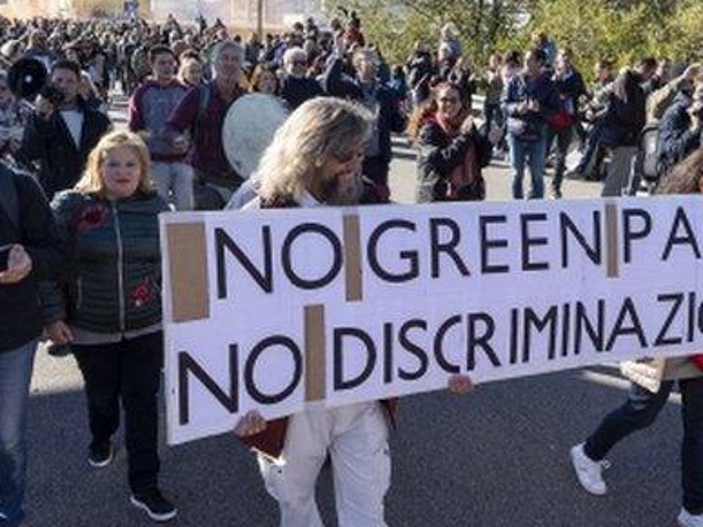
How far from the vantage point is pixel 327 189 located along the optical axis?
9.41 feet

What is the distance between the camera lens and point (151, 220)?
3.77 metres

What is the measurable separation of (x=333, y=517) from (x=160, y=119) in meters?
4.54

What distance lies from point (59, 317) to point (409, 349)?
158 centimetres

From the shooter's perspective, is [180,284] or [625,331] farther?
[625,331]

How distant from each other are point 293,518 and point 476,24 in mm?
26236

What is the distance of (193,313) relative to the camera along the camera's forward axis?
264 centimetres

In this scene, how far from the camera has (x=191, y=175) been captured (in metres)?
7.23

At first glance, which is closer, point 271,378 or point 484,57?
point 271,378

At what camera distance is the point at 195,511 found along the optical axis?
3.96 m

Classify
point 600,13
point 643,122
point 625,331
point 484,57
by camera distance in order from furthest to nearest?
point 484,57 > point 600,13 > point 643,122 > point 625,331

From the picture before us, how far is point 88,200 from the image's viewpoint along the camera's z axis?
370 cm

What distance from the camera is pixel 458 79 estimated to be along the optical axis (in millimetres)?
13401

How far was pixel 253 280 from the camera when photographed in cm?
272

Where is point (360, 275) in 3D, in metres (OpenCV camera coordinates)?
(0.04, 0.04, 2.87)

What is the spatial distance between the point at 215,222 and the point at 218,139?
4.38 meters

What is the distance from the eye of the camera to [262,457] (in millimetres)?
3189

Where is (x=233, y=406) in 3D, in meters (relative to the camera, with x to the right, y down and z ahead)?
(-0.37, 0.45, 2.71)

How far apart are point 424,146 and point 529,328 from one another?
3.18 m

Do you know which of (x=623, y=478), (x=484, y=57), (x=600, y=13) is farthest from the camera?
(x=484, y=57)

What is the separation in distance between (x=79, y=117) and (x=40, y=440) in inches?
104

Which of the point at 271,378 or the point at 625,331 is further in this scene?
the point at 625,331

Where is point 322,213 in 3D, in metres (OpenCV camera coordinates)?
(-0.09, -0.17, 2.79)
